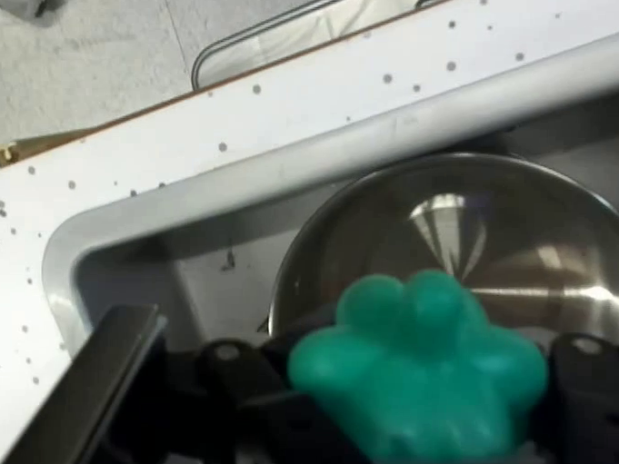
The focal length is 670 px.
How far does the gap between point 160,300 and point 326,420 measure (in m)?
0.214

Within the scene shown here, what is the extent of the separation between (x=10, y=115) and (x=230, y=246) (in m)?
0.684

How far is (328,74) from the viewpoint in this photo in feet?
0.682

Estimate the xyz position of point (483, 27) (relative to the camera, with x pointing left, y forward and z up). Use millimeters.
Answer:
(-49, 195, 58)

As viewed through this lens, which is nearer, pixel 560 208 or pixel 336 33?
pixel 560 208

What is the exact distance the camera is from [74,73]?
0.826 m

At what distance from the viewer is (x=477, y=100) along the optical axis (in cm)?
19.7

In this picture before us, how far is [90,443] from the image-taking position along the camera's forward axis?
95 millimetres

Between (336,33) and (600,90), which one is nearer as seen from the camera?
(600,90)

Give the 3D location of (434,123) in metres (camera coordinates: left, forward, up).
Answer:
(-0.037, 0.201, 0.032)

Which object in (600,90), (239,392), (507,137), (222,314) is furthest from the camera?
(222,314)

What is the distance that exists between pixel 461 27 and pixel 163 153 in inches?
4.09

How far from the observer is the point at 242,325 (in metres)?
0.314

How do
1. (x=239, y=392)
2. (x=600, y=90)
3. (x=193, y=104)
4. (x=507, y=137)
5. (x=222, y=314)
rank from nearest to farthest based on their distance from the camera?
(x=239, y=392), (x=600, y=90), (x=193, y=104), (x=507, y=137), (x=222, y=314)

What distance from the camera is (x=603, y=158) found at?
25.2 cm

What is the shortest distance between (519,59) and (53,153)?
16.0cm

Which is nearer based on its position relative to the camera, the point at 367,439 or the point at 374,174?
the point at 367,439

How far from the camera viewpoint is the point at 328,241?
0.771 feet

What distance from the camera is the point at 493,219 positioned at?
21.8cm

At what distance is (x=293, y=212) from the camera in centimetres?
29.2

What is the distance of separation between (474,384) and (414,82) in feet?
0.366

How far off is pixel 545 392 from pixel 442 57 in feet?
0.371

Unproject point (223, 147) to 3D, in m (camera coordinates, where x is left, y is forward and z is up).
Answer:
(0.029, 0.222, 0.028)
